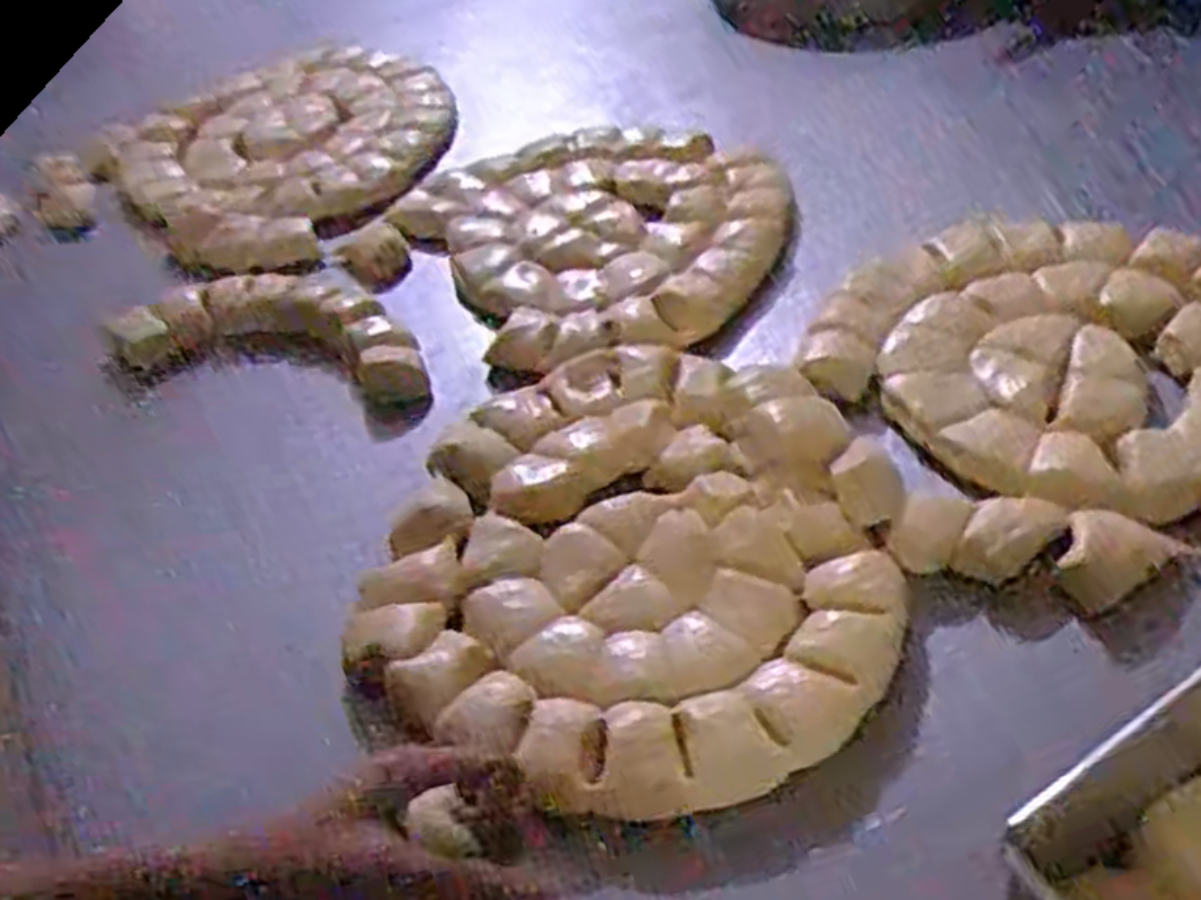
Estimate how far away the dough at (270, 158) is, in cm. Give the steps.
Edges: (144, 223), (454, 96)
Actual size ≈ 29.9 cm
Size in the image = √((454 − 144)² + (223 − 96)²) = 335 px
Focal length ≈ 1150 px
Depth = focal length × actual size / size in the image = 1150 × 29.9 / 335 = 102.6 cm
